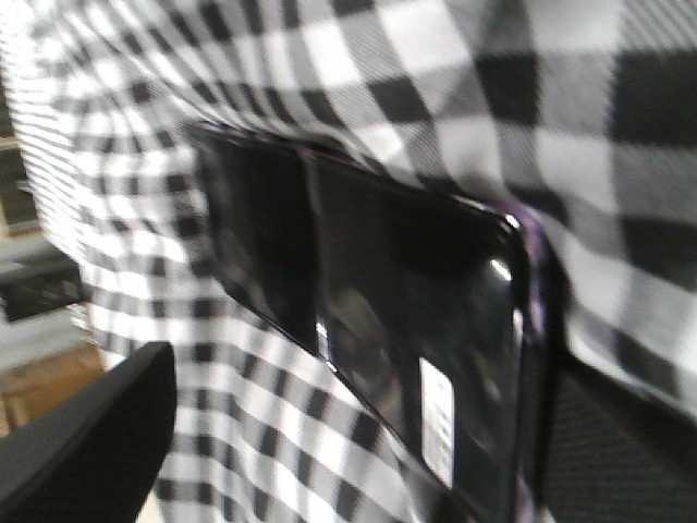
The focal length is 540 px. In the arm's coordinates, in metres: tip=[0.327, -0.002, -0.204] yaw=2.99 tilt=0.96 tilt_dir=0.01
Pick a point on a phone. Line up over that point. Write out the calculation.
Phone: pixel (370, 294)
Spot straight below the gripper: (404, 353)
Gap right in the image ≈ -0.015 m
Gap up in the image ≈ 0.008 m
Image right, in the arm's axes = (cos(yaw), sin(yaw)) = (cos(2.99), sin(2.99)) = (-0.989, 0.151)
Image up, in the arm's axes = (-sin(yaw), cos(yaw)) = (-0.151, -0.989)
Move = gap right × image right + gap up × image up = -0.015 × (-0.989, 0.151) + 0.008 × (-0.151, -0.989) = (0.014, -0.010) m
Target = tip + move = (0.327, -0.002) + (0.014, -0.010) = (0.341, -0.012) m
Distance to move = √(0.014² + (-0.010)²) = 0.017 m
Lined up before moving (within 0.02 m)? 0.017 < 0.02, so yes
